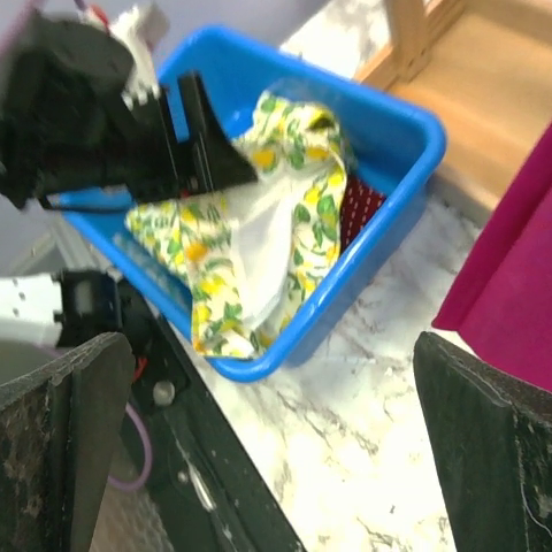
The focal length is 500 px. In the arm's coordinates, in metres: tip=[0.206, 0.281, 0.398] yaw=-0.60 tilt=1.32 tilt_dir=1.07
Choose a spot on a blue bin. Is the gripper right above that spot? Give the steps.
Blue bin: at (398, 140)
Where the gripper would land: (430, 456)
Error right in the picture ≈ 0.015 m (measured parallel to the ground, though from here the point appears left of the landing spot)
Error up in the picture ≈ 0.297 m
Picture right, in the arm's axes = (cos(yaw), sin(yaw)) = (cos(-0.60), sin(-0.60)) = (0.825, -0.565)
Picture up, in the arm's axes = (-sin(yaw), cos(yaw)) = (0.565, 0.825)
Move = error right × picture right + error up × picture up = 0.015 × (0.825, -0.565) + 0.297 × (0.565, 0.825) = (0.180, 0.237) m
Goal = tip + move = (0.206, 0.281) + (0.180, 0.237) = (0.386, 0.518) m
Length of the move = √(0.180² + 0.237²) = 0.298 m
Lined up (within 0.02 m)? 0.298 ≥ 0.02, so no
